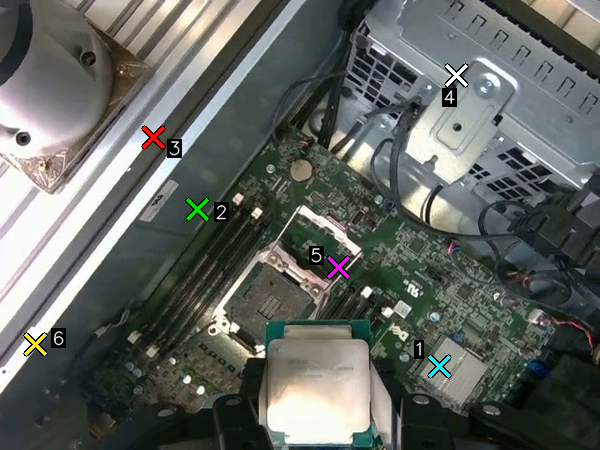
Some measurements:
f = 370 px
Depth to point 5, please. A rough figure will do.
~331 mm
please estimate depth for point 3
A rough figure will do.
~186 mm
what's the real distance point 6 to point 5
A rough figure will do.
~224 mm
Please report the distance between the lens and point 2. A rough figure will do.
~295 mm
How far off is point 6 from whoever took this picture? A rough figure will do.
~183 mm
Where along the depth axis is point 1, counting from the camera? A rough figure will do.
~313 mm
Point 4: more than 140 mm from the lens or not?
yes
